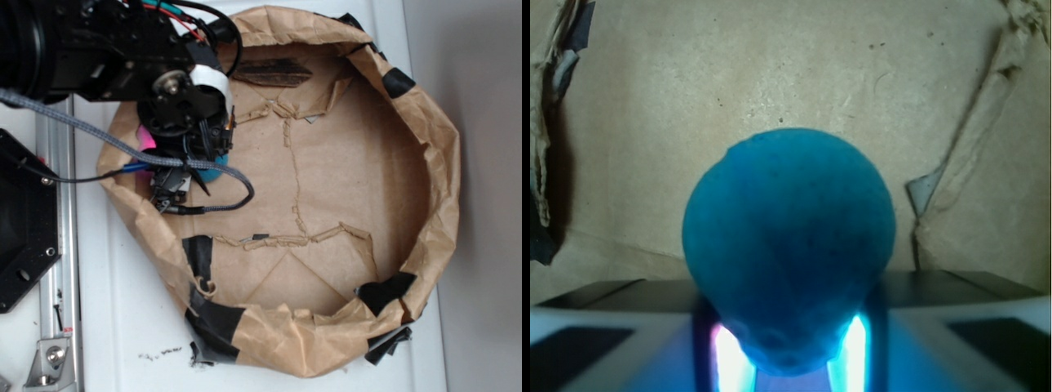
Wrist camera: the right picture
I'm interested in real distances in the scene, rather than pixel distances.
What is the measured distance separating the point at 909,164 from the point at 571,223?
0.084m

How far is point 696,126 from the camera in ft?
0.204

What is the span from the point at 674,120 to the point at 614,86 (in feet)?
0.060

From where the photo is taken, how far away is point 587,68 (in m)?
0.064

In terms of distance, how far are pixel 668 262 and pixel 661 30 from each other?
0.182 feet

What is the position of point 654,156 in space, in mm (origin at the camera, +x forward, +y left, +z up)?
(63, 30, 10)

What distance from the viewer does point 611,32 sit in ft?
0.205

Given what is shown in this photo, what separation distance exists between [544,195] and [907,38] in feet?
0.315

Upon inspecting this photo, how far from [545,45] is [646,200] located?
0.052 m

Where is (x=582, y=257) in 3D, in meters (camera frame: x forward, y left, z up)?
(0.067, 0.051, -0.015)

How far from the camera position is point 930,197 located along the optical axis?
0.058 metres

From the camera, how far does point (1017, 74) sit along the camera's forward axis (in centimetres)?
5.4

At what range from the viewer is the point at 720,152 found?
0.062 metres

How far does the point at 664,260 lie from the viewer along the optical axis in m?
0.064

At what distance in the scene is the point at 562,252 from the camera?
0.067m

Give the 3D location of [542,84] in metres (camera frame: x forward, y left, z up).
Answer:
(0.064, 0.062, 0.030)

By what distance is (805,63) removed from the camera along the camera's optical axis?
58 mm

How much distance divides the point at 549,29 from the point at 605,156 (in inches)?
1.50
